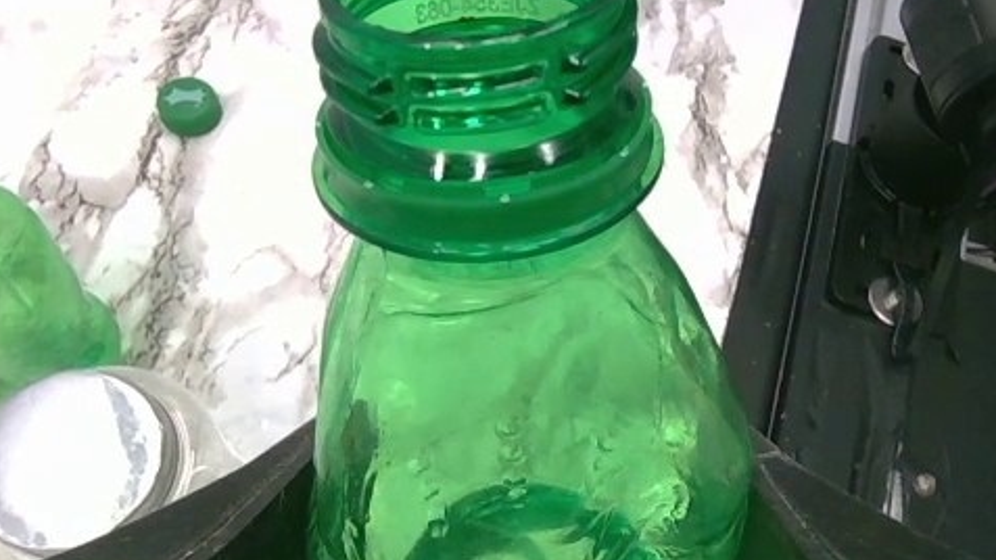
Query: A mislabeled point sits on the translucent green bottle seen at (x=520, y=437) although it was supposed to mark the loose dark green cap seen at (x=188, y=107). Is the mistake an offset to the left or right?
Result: Right
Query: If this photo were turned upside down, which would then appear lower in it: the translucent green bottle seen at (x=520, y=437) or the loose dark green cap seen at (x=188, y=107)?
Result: The loose dark green cap
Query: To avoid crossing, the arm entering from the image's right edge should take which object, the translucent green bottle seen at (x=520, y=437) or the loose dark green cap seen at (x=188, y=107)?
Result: The translucent green bottle
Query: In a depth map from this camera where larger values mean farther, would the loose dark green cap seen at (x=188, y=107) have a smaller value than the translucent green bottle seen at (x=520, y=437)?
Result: No
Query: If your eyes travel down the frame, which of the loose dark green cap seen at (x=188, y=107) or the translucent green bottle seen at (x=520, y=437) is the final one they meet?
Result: The translucent green bottle
